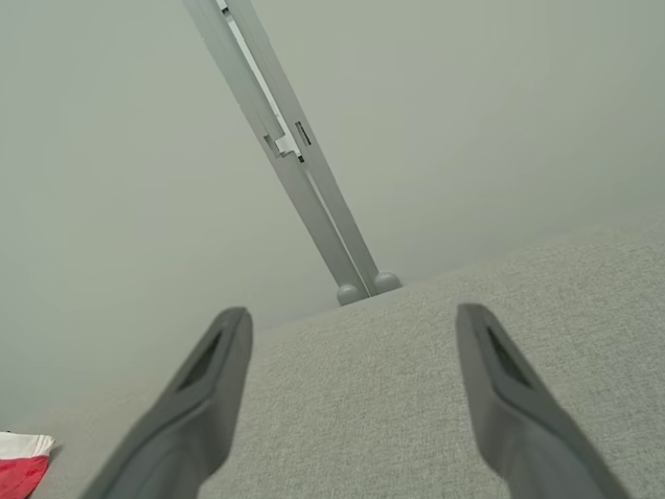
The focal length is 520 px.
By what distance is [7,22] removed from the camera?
2.423 ft

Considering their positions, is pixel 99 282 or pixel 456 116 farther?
pixel 99 282

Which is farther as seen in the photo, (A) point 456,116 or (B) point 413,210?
(B) point 413,210

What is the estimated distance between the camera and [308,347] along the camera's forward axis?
1.500ft

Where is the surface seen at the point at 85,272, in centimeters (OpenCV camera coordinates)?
(-43.8, 4.2, 91.9)

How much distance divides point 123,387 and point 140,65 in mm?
445

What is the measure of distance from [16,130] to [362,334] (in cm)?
69.2

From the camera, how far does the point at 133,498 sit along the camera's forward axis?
67 millimetres

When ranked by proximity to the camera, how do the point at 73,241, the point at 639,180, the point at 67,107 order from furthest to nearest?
1. the point at 73,241
2. the point at 67,107
3. the point at 639,180

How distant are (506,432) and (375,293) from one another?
756 mm

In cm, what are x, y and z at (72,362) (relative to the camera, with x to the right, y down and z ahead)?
(-52.1, 22.8, 102.7)

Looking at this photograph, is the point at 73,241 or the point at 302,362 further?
the point at 73,241

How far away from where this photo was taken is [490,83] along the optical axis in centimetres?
66.8

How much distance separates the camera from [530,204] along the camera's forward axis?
28.74 inches

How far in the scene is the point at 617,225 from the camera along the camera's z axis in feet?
1.373

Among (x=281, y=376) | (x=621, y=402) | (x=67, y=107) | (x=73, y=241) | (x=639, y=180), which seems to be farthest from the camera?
(x=73, y=241)

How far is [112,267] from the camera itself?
903mm

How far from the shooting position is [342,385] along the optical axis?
37.7cm

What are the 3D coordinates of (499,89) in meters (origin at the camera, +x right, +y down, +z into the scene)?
(0.214, -0.203, 0.670)

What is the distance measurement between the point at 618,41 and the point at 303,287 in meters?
0.550

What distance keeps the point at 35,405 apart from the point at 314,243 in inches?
30.12

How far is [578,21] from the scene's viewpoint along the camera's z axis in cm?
62.0

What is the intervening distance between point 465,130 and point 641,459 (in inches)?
21.17
